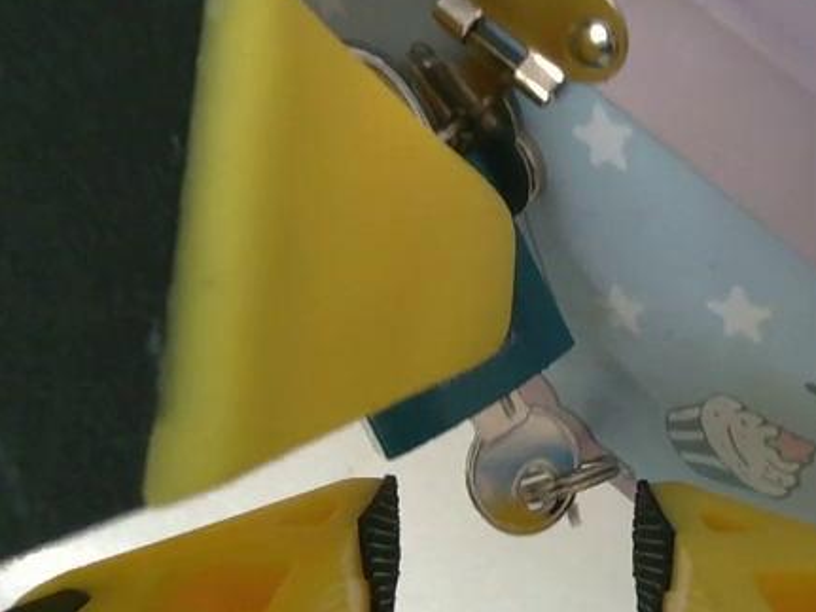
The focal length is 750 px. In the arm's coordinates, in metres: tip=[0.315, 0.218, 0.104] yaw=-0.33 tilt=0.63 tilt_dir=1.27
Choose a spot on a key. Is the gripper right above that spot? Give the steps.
Key: at (531, 484)
Spot straight below the gripper: (518, 498)
Offset right in the picture ≈ 0.003 m
Offset up in the picture ≈ 0.002 m
Picture right, in the arm's axes = (cos(yaw), sin(yaw)) = (cos(-0.33), sin(-0.33)) = (0.946, -0.324)
Picture up, in the arm's axes = (-sin(yaw), cos(yaw)) = (0.324, 0.946)
Move = offset right · picture right + offset up · picture up = 0.003 · (0.946, -0.324) + 0.002 · (0.324, 0.946) = (0.003, 0.001) m
Goal = tip + move = (0.315, 0.218) + (0.003, 0.001) = (0.318, 0.219) m
Distance to move = √(0.003² + 0.001²) = 0.003 m
Lined up (within 0.02 m)? 0.003 < 0.02, so yes
